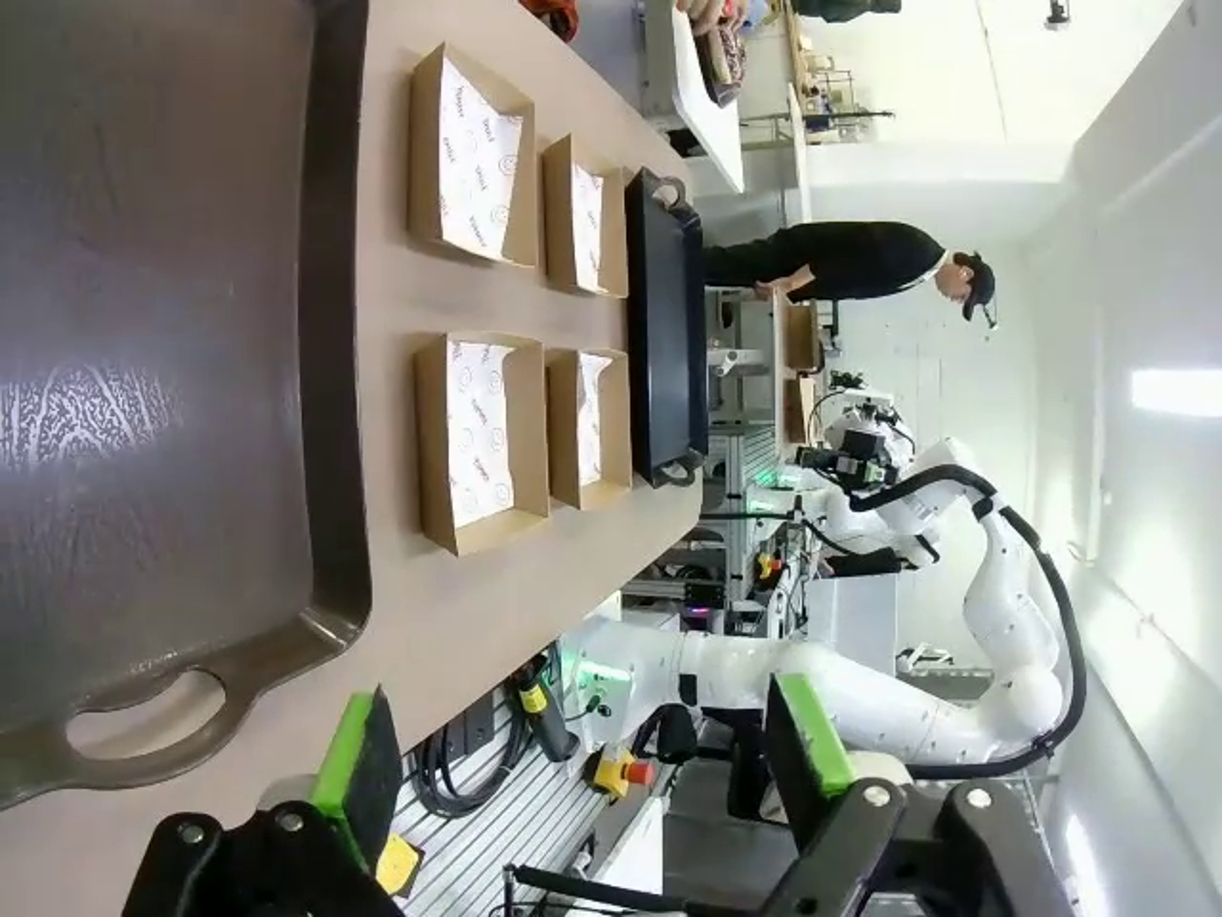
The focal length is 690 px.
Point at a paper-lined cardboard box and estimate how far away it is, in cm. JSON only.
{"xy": [575, 381], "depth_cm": 59.0}
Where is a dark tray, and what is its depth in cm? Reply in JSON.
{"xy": [669, 352], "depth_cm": 92.7}
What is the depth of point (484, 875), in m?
0.753
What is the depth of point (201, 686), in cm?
26.8
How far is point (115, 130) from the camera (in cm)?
21.3
